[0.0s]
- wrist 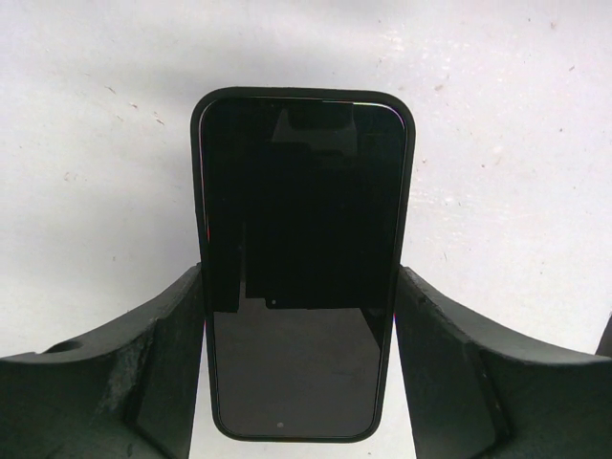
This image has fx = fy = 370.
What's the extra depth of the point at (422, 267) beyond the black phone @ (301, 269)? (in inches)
3.1 inches.

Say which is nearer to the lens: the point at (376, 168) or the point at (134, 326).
The point at (134, 326).

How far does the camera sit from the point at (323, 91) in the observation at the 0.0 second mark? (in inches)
4.8 inches.

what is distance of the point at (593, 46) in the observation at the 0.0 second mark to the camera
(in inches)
7.7 inches.

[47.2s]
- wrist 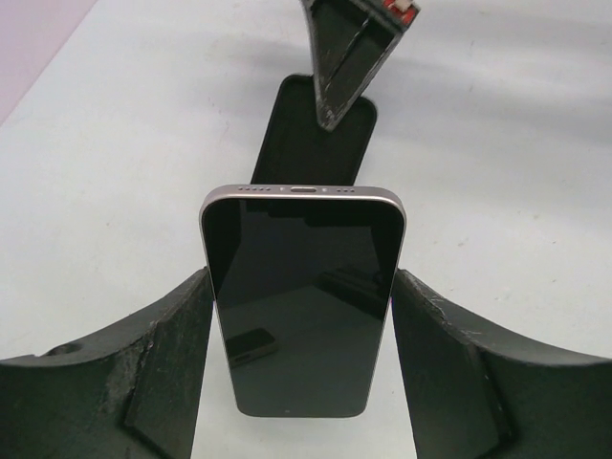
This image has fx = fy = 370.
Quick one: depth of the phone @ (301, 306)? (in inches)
6.1 inches.

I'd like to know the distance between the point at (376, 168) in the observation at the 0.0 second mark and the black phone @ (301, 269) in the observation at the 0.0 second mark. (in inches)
1.8 inches.

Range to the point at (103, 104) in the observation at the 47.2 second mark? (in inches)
17.7 inches.

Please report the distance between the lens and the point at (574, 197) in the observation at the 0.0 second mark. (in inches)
8.3 inches.

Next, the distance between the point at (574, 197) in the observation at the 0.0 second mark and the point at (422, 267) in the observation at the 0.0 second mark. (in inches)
3.7 inches.

